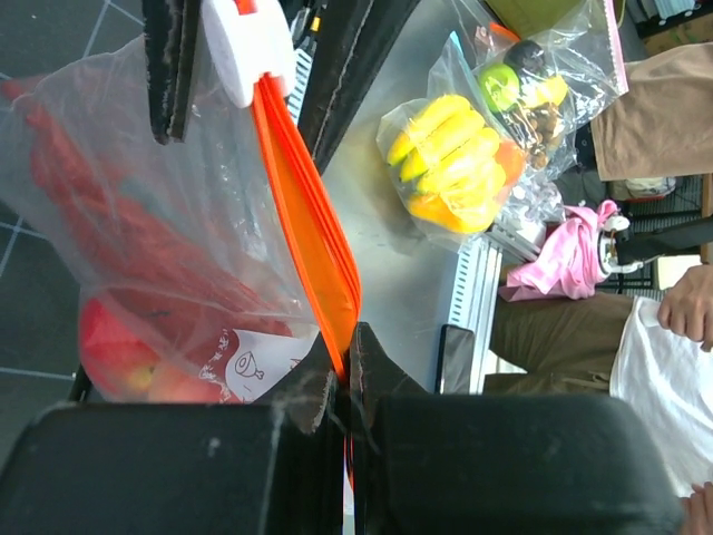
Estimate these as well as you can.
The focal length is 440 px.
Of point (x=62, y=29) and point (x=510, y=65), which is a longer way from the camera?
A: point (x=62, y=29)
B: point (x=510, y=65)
B: point (x=510, y=65)
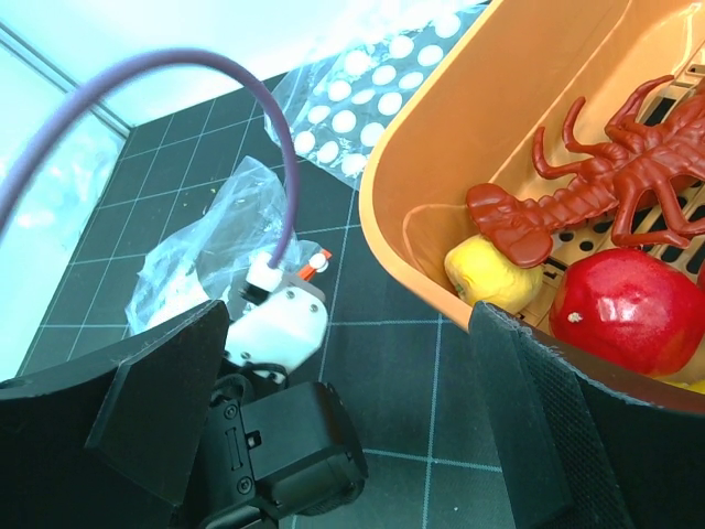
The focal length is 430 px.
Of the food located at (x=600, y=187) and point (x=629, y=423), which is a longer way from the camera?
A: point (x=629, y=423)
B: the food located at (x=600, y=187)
B: the food located at (x=600, y=187)
